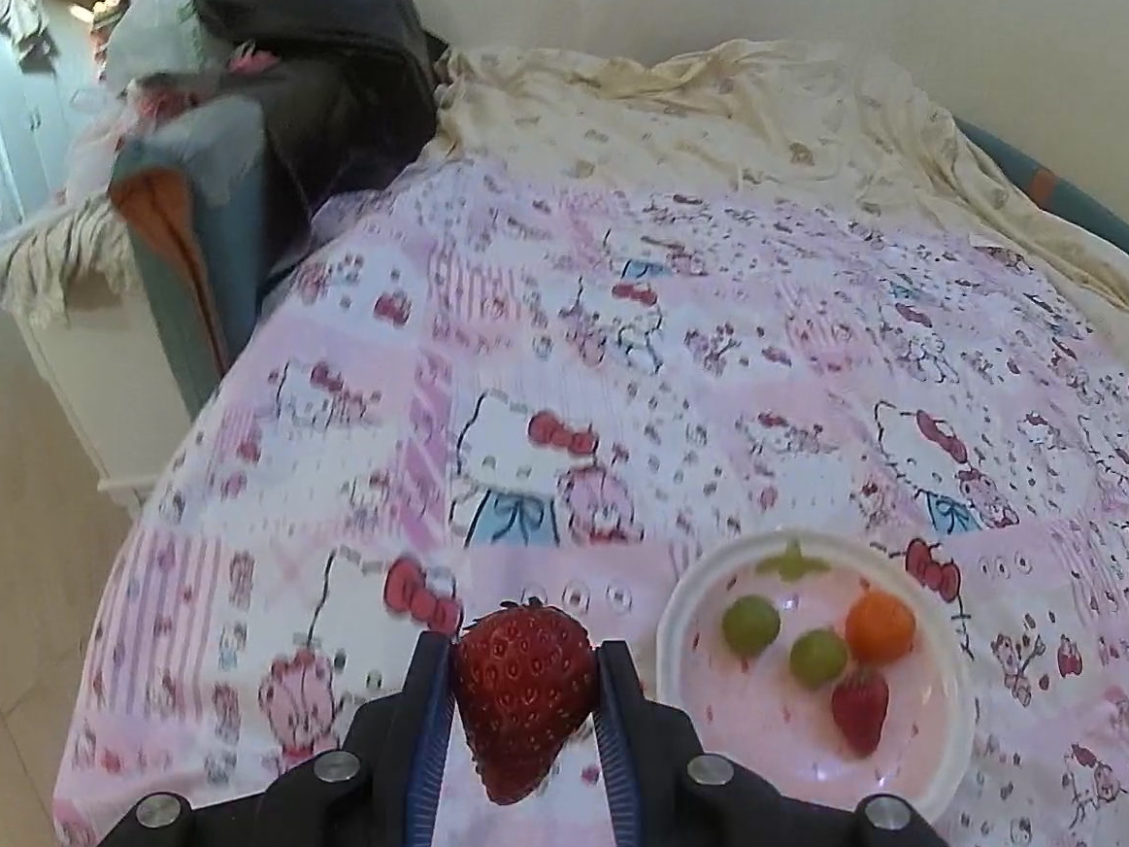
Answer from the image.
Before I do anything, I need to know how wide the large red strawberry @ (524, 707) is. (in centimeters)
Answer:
2.7
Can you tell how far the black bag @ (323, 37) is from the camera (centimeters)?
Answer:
75.0
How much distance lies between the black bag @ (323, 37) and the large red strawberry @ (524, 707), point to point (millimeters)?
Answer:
1107
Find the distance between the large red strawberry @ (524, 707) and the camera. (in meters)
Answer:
0.102
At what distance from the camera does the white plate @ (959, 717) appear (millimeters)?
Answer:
253
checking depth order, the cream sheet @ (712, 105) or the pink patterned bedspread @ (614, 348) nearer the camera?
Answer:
pink patterned bedspread
